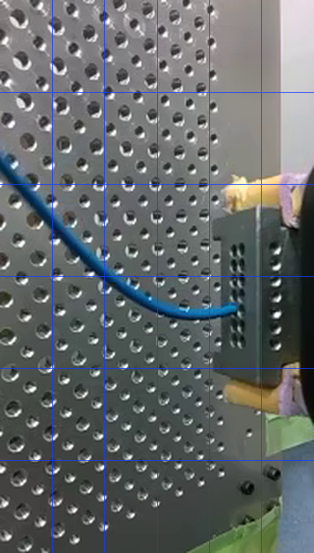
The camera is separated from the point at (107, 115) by 29.2 cm.
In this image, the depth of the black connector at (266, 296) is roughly 10.4 cm.
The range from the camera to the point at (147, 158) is 31.0 cm.
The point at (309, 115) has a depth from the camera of 39.6 cm.
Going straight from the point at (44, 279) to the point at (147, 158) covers 9.9 cm.
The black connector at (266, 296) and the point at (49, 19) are 22.9 cm apart.
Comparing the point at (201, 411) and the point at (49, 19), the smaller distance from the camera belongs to the point at (49, 19).
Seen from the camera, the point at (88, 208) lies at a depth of 28.9 cm.
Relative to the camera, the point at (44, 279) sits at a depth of 27.5 cm.
